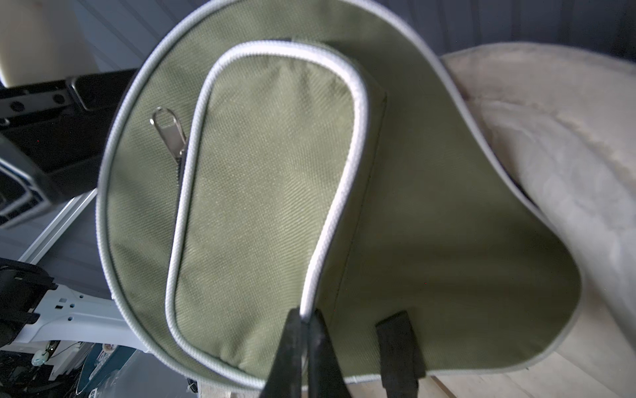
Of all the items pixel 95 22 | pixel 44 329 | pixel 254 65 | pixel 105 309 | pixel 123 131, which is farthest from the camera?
pixel 95 22

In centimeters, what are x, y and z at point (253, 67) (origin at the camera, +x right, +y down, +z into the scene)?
(-2.3, -5.0, 9.3)

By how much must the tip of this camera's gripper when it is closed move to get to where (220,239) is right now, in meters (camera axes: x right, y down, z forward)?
(-0.046, -0.030, 0.018)

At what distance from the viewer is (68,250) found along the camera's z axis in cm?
56.7

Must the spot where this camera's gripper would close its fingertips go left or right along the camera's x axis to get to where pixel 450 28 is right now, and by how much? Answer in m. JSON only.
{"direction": "right", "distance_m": 0.261}

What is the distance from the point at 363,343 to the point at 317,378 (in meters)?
0.08

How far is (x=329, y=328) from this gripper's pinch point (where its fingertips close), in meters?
0.03

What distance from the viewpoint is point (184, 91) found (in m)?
0.11

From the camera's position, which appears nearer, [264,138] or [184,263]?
[264,138]

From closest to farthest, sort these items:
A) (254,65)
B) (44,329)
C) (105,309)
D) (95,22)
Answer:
1. (254,65)
2. (44,329)
3. (105,309)
4. (95,22)

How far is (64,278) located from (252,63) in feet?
2.73

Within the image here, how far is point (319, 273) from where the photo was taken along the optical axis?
8.7 cm

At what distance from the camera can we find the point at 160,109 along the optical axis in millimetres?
116

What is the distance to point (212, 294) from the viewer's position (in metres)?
0.12

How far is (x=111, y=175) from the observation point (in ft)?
0.40

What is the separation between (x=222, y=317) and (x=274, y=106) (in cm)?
10.5

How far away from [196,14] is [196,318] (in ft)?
0.48

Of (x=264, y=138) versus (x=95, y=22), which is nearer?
(x=264, y=138)

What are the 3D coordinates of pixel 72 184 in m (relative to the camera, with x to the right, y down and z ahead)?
(-0.139, -0.006, 0.131)

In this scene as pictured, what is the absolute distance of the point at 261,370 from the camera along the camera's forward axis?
0.12 m

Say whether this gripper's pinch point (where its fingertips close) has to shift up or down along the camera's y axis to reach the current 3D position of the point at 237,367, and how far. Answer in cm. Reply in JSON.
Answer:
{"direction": "down", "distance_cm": 4.0}

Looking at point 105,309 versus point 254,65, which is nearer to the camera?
point 254,65

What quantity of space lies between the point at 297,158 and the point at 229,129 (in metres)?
0.04

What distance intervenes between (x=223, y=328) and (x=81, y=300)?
0.41 meters

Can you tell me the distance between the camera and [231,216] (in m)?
0.11

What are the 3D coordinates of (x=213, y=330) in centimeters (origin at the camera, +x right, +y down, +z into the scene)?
(-5.3, 6.9, 12.4)

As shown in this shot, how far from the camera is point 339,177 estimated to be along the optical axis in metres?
0.09
